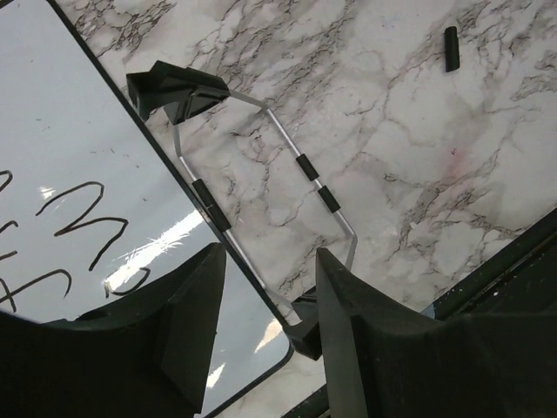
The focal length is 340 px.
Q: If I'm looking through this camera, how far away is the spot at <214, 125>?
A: Roughly 12.6 inches from the viewpoint.
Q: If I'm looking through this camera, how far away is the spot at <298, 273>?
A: Roughly 12.7 inches from the viewpoint.
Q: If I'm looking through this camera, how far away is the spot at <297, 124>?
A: Roughly 12.8 inches from the viewpoint.
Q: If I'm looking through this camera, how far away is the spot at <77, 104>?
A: Roughly 12.2 inches from the viewpoint.
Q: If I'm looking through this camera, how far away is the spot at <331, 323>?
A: Roughly 4.0 inches from the viewpoint.
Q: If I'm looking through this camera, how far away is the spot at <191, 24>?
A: Roughly 12.6 inches from the viewpoint.
